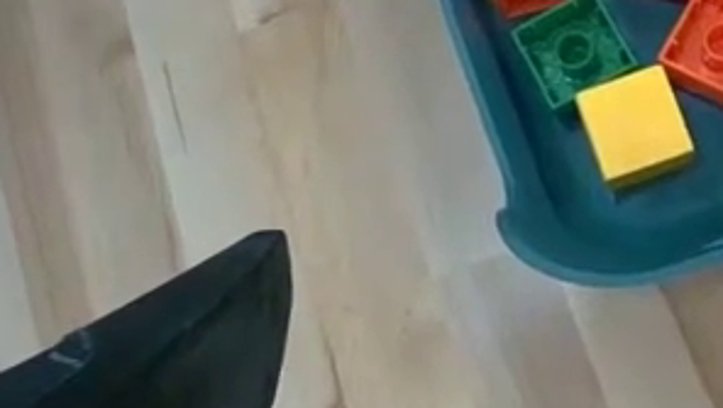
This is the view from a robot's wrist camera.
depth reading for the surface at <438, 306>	28.9cm.
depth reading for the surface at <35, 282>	35.0cm.
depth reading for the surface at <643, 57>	26.8cm.
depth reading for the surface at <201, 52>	33.7cm.
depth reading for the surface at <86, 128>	35.1cm.
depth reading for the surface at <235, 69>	33.1cm.
